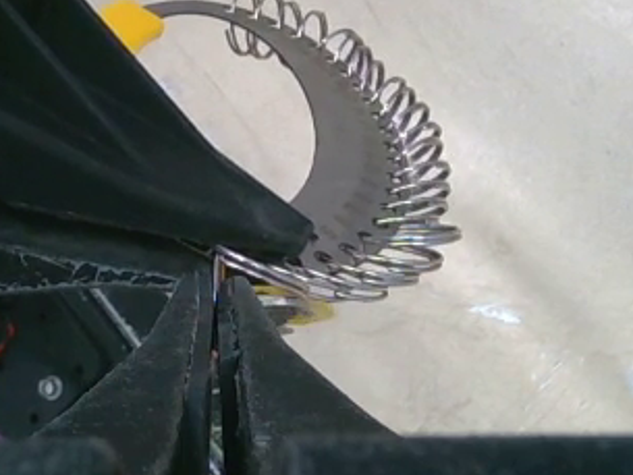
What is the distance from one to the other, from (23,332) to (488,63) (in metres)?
0.295

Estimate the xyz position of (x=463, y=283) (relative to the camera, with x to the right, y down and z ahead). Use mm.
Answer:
(68, 21, 393)

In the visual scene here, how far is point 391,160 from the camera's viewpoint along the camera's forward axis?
0.208 meters

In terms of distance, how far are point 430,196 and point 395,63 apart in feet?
0.760

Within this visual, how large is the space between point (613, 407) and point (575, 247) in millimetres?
70

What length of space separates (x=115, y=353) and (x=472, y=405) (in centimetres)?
18.9

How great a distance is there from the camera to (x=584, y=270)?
1.235 ft

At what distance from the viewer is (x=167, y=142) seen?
166 millimetres

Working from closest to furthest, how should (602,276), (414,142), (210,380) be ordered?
(210,380) < (414,142) < (602,276)

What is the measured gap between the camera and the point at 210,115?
451mm

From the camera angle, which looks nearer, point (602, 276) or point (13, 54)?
point (13, 54)

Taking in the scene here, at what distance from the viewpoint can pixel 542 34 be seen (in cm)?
39.7

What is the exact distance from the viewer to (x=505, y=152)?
395 mm

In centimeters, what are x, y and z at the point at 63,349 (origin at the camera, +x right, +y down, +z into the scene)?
(-14.3, 6.3, 45.1)

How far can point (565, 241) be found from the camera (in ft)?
1.249

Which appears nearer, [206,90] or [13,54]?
[13,54]

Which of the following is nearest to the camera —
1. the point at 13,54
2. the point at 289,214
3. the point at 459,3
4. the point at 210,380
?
the point at 210,380

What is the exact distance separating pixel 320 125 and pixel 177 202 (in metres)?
0.075

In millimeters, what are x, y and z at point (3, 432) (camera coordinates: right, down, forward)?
(-181, 113, 458)

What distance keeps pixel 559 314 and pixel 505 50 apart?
0.417ft

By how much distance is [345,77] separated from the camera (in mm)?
236

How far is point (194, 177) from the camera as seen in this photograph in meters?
0.161

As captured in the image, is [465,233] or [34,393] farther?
[34,393]
